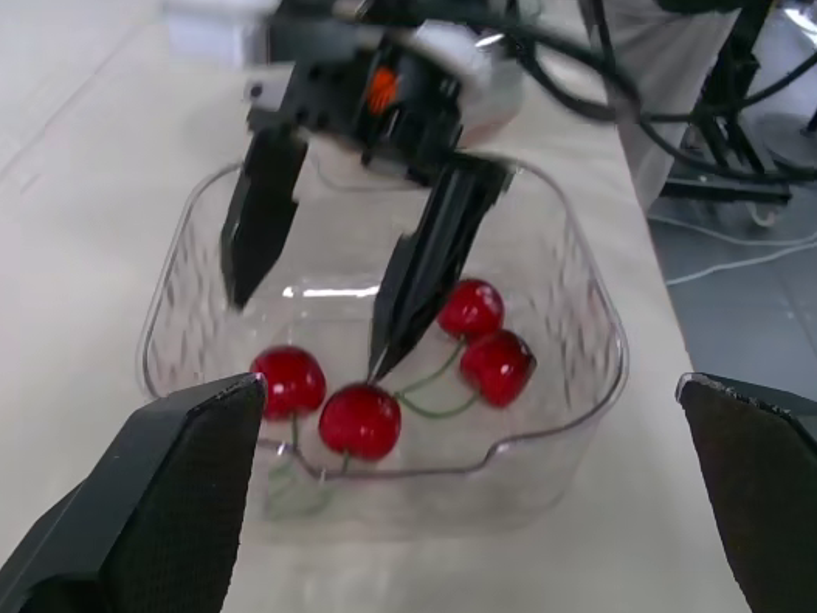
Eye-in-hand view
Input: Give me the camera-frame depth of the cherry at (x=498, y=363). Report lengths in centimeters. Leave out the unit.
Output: 25
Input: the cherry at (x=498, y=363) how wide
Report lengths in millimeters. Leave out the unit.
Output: 29
